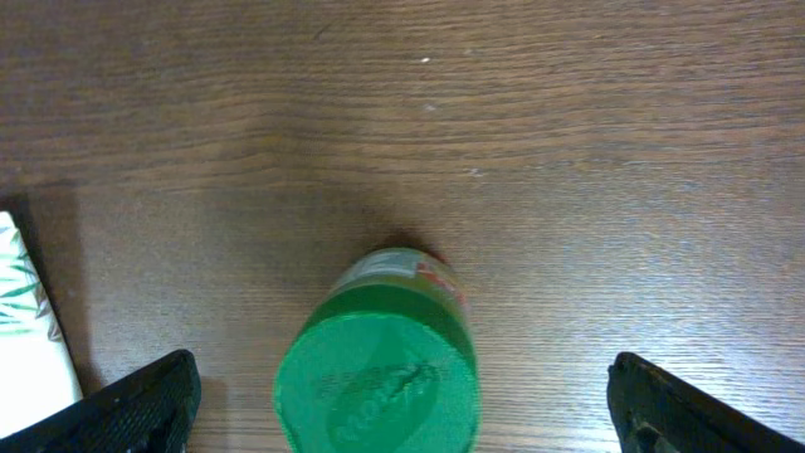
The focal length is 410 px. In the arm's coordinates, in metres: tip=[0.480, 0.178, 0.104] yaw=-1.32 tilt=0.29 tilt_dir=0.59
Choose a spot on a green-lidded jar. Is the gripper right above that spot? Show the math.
Green-lidded jar: at (379, 395)
Going straight down, the gripper lands at: (407, 329)
Error right in the image ≈ -0.008 m
Error up in the image ≈ -0.021 m
Image right, in the arm's axes = (cos(yaw), sin(yaw)) = (cos(-1.32), sin(-1.32)) = (0.248, -0.969)
Image up, in the arm's axes = (-sin(yaw), cos(yaw)) = (0.969, 0.248)
Move = error right * image right + error up * image up = -0.008 * (0.248, -0.969) + (-0.021) * (0.969, 0.248) = (-0.022, 0.003) m
Target = tip + move = (0.480, 0.178) + (-0.022, 0.003) = (0.458, 0.181) m
Distance to move = sqrt((-0.022)^2 + 0.003^2) = 0.022 m
Lined up (within 0.02 m)? 0.022 >= 0.02, so no
